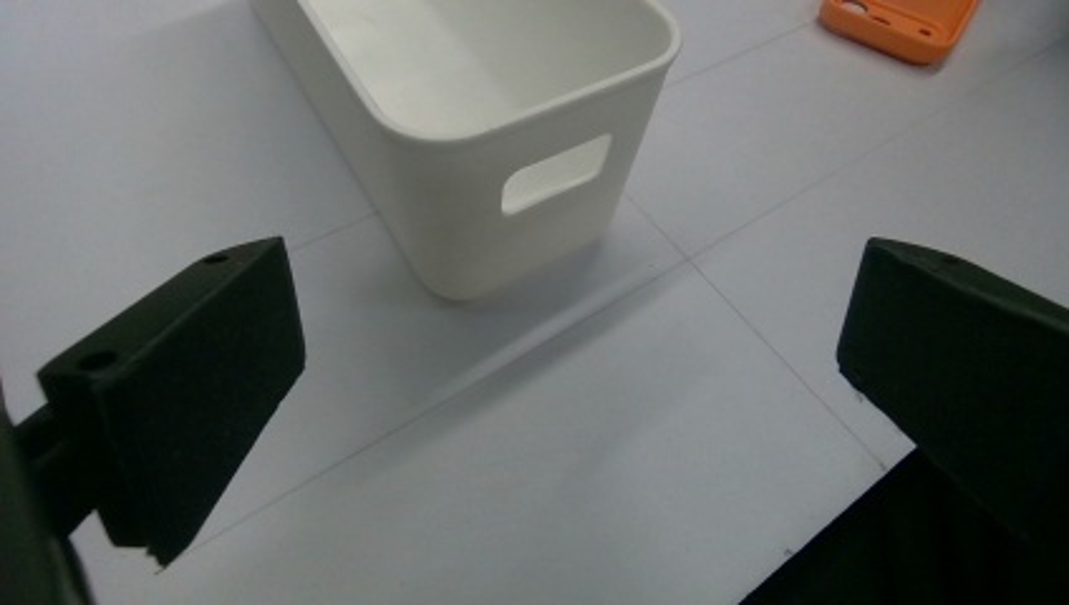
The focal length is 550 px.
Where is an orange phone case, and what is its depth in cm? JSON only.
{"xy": [911, 28], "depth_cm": 32.8}
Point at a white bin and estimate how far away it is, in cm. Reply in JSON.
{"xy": [485, 97], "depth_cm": 28.0}
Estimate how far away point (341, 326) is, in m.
0.212
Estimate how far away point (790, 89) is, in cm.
29.9
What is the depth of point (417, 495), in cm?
18.1
